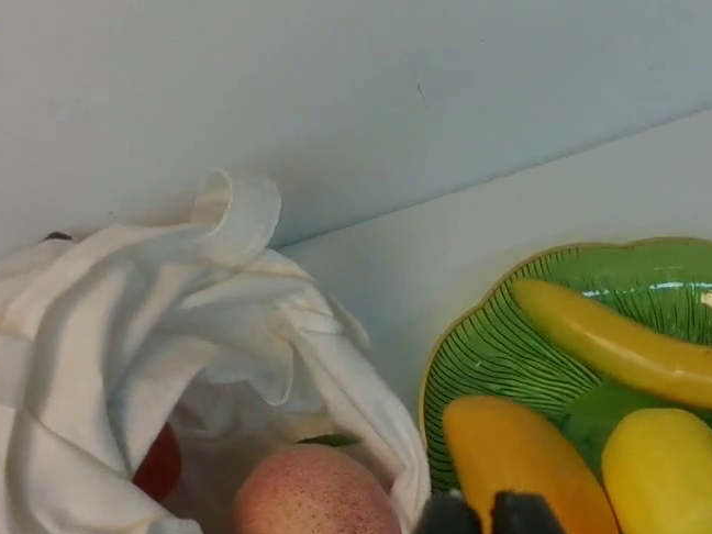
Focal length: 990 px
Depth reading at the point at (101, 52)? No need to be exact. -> 49 cm
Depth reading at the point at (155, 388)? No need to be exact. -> 39 cm
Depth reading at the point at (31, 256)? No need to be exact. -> 52 cm
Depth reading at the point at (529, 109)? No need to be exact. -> 62 cm
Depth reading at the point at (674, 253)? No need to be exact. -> 54 cm
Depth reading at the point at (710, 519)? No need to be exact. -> 42 cm
